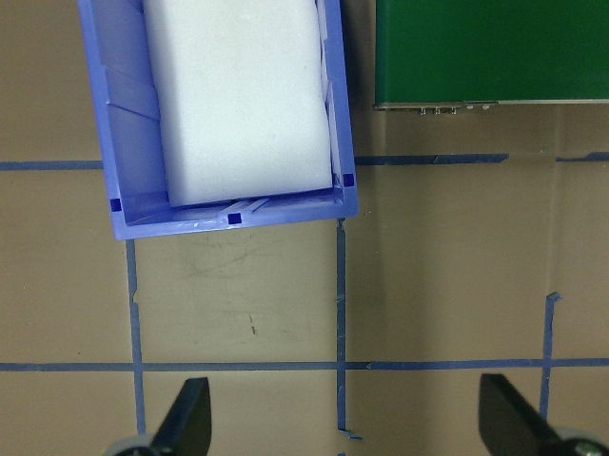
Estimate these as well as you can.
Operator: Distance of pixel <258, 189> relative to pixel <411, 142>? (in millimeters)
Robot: Around 173 millimeters, point to point.
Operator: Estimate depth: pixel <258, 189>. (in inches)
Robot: It's 18.1 inches away.
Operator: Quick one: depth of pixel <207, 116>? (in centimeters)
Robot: Estimated at 44.8 centimeters.
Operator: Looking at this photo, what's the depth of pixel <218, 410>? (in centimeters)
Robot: About 53.2 centimeters.
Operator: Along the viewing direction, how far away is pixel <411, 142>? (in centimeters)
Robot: I'd say 47.8 centimeters.
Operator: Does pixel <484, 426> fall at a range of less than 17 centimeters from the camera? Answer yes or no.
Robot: yes
